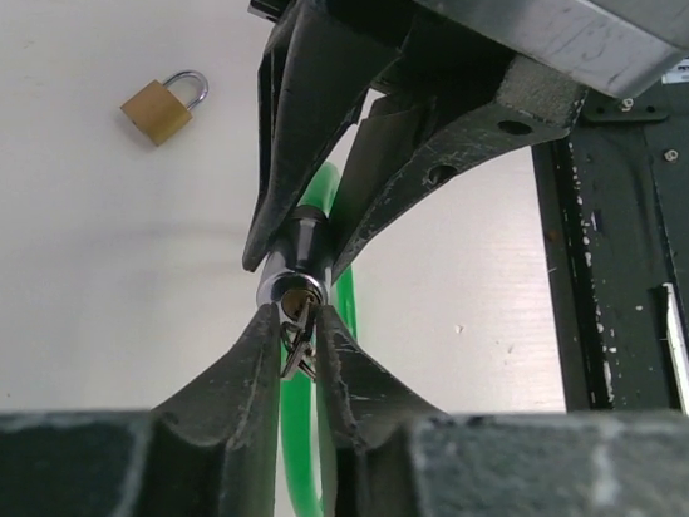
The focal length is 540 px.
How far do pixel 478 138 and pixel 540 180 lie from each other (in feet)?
1.096

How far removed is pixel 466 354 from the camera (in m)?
0.401

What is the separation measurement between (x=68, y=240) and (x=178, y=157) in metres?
0.111

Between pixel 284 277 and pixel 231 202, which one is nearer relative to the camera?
pixel 284 277

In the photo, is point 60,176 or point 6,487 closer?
point 6,487

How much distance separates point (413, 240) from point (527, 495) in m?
0.396

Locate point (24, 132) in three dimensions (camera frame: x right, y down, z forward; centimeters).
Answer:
(-27.8, -11.0, 44.5)

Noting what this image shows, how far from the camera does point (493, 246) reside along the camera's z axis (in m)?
0.426

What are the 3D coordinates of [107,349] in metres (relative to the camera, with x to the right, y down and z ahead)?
(-0.179, 0.068, 0.394)

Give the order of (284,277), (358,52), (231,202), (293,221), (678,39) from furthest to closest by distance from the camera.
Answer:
(231,202), (293,221), (284,277), (358,52), (678,39)

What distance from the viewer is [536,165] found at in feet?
1.477

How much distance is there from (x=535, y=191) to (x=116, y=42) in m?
0.388

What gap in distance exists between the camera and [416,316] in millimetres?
408

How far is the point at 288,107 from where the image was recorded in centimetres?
14.0

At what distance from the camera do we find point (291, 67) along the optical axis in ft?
0.411

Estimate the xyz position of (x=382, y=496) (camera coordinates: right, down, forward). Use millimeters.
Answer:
(3, 18, 40)

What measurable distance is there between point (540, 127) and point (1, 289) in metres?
0.424

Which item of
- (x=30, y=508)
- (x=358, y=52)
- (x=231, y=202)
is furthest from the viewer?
(x=231, y=202)

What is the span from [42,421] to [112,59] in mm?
511

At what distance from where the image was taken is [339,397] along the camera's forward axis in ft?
0.279

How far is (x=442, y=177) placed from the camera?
159mm

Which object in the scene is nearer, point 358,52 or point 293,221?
point 358,52

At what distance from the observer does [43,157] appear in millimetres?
438
